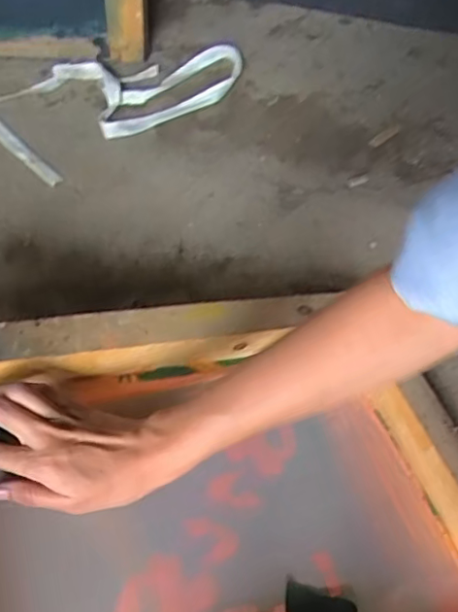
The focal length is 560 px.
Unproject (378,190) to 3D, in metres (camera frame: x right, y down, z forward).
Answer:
(0.184, -0.139, 0.739)

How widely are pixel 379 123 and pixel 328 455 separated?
1.685ft

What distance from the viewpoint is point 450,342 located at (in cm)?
34.7

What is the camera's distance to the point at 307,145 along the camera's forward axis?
78.7 cm

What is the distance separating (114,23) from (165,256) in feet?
1.28

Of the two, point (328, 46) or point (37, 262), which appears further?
point (328, 46)

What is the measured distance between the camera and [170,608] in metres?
0.35

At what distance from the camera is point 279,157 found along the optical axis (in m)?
0.77

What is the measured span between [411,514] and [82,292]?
39.2 cm

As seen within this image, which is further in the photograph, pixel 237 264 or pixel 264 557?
pixel 237 264

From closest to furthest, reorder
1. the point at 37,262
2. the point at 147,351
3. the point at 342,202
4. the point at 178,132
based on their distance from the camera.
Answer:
1. the point at 147,351
2. the point at 37,262
3. the point at 342,202
4. the point at 178,132

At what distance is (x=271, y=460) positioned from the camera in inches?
17.83

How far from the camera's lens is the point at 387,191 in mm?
736

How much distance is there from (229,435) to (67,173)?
497mm

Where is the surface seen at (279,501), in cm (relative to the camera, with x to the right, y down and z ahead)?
(4.0, 15.6, 43.2)

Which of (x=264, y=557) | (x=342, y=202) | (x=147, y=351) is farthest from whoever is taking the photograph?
(x=342, y=202)

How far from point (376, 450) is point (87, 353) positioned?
0.27 m

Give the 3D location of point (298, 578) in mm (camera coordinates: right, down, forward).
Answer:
(51, 201, 395)

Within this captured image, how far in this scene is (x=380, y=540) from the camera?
1.463ft

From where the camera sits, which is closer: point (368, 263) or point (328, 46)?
point (368, 263)

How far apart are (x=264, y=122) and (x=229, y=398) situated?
53.8 cm

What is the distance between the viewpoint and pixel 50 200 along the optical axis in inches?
27.86

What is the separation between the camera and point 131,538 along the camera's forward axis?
1.201 feet
